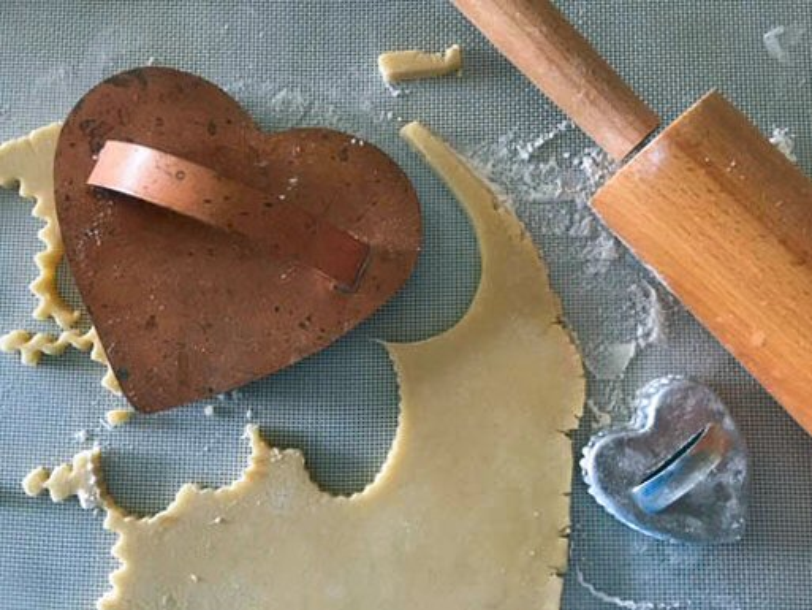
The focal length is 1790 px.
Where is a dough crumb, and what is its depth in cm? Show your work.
Pixel: (418, 64)
Opposite edges: (379, 68), (461, 59)
Size in pixels = sqrt((461 - 379)^2 + (68 - 59)^2) = 82 px
Real size ≈ 3.2 cm
Depth = focal length * real size / size in pixels = 1790 * 3.2 / 82 = 69.9 cm
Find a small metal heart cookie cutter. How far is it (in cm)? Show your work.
Pixel: (673, 466)
Opposite edges: (632, 420), (739, 537)
Size in pixels = sqrt((739 - 632)^2 + (537 - 420)^2) = 159 px
Real size ≈ 5.7 cm
Depth = focal length * real size / size in pixels = 1790 * 5.7 / 159 = 64.2 cm
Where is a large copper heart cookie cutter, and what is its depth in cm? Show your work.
Pixel: (222, 235)
Opposite edges: (57, 194), (406, 279)
Size in pixels = sqrt((406 - 57)^2 + (279 - 194)^2) = 359 px
Real size ≈ 13.1 cm
Depth = focal length * real size / size in pixels = 1790 * 13.1 / 359 = 65.3 cm
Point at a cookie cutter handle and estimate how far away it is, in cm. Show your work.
Pixel: (233, 209)
Opposite edges: (100, 152), (366, 263)
Size in pixels = sqrt((366 - 100)^2 + (263 - 152)^2) = 288 px
Real size ≈ 10.1 cm
Depth = focal length * real size / size in pixels = 1790 * 10.1 / 288 = 62.8 cm
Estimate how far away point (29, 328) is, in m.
0.677
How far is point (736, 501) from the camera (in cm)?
64.3
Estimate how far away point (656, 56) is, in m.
0.690
